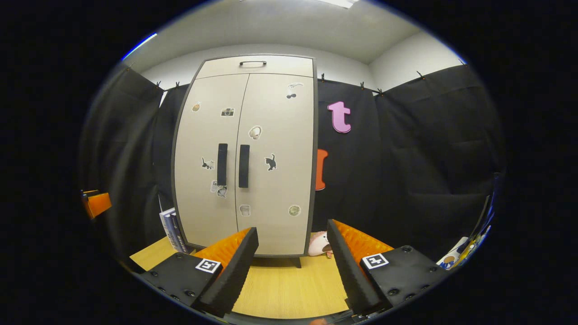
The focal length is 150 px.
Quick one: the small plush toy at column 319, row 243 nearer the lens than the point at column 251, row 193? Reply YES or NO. NO
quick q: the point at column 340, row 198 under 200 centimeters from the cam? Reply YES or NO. YES
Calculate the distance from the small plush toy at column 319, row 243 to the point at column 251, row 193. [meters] 0.526
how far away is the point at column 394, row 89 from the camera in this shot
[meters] 0.806
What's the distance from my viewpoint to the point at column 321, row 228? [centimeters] 103.3
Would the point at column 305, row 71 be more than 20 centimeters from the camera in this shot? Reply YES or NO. YES
